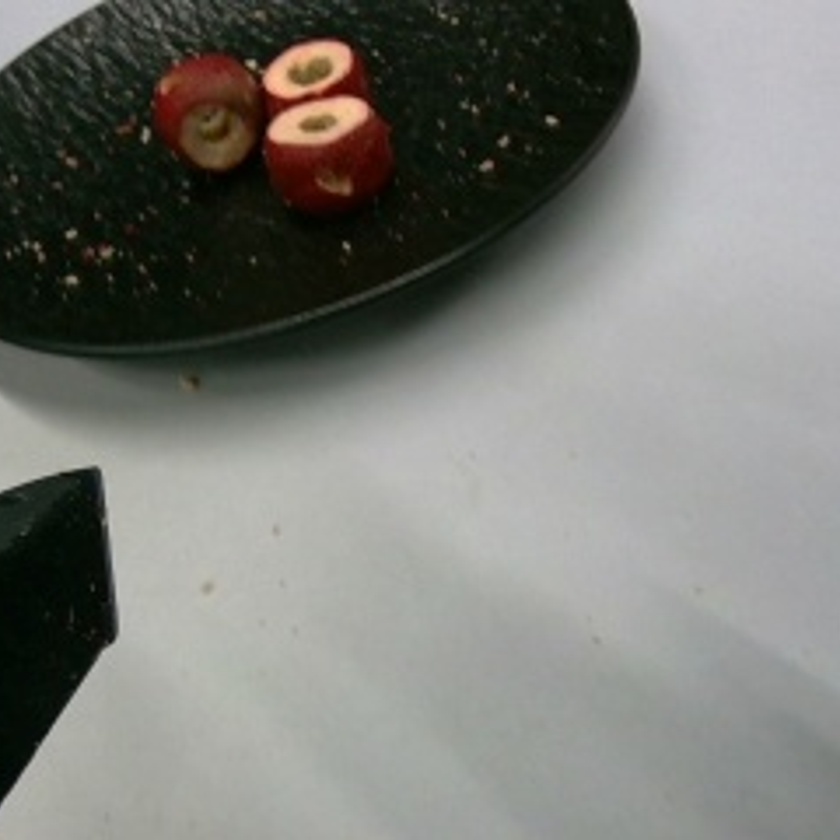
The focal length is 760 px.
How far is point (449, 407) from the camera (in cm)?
16.2
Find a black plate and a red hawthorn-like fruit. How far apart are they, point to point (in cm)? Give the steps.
Black plate: at (92, 253), depth ≈ 19.8 cm
Red hawthorn-like fruit: at (204, 96), depth ≈ 19.7 cm
Gap across the image ≈ 5.0 cm
Depth gap = 19.8 − 19.7 = 0.1 cm
Distance = √(gap across the image² + depth gap²) = √(5.0² + 0.1²) = 5.0 cm
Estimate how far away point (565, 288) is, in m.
0.177
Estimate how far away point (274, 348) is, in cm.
18.3
